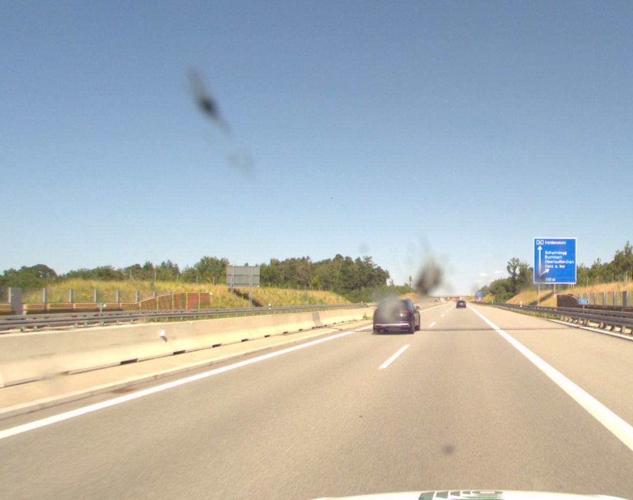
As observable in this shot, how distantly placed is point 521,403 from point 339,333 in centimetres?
1711

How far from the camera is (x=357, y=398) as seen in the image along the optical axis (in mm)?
7884

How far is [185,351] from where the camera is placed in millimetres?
14735

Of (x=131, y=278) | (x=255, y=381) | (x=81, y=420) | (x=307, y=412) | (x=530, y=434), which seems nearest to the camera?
(x=530, y=434)

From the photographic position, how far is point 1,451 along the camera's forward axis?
628 centimetres

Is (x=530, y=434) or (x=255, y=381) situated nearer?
(x=530, y=434)

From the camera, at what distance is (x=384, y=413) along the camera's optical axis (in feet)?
22.3

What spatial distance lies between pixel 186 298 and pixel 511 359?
36.7 meters

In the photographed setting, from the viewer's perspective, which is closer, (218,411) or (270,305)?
(218,411)

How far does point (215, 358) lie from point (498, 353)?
734cm

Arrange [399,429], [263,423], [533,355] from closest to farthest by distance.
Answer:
[399,429]
[263,423]
[533,355]

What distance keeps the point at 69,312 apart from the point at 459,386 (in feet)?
97.3

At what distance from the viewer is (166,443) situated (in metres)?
6.09

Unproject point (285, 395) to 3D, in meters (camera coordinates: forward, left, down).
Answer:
(8.61, 0.43, 2.33)

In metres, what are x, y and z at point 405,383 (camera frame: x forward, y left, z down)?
(9.11, -1.62, 2.37)

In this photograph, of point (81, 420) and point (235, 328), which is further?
point (235, 328)

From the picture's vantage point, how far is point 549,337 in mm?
17893

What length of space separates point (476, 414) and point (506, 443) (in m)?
1.40

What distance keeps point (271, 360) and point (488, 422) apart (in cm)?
863

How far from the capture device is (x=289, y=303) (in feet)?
255

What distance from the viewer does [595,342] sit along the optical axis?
49.3 ft

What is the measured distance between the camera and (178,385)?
1030cm

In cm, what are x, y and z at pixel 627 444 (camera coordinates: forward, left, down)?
(461, -320, 199)
